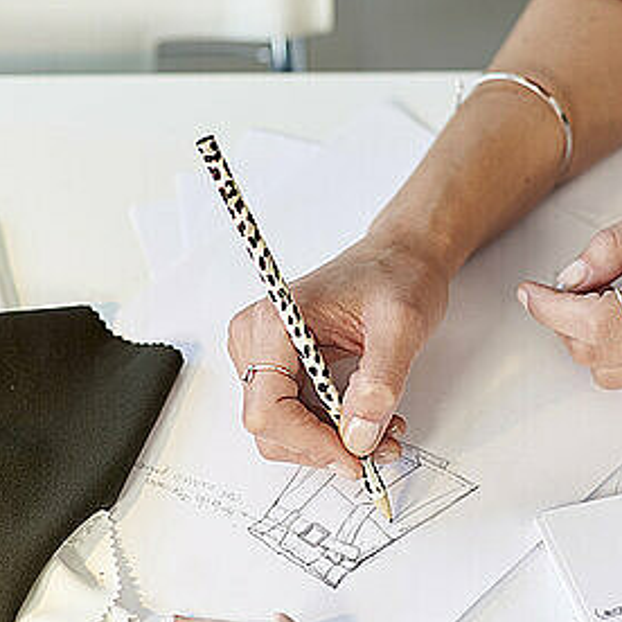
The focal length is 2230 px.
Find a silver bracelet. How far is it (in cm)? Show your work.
Pixel: (537, 93)
Opposite edges: (481, 75), (573, 138)
Apparent size = sqrt((573 - 481)^2 + (138 - 75)^2) = 112 px
Real size: about 6.0 cm
Distance = focal length * real size / apparent size = 2230 * 6.0 / 112 = 119.5 cm
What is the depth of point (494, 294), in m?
1.154
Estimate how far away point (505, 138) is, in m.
1.175
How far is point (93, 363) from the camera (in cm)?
109.0
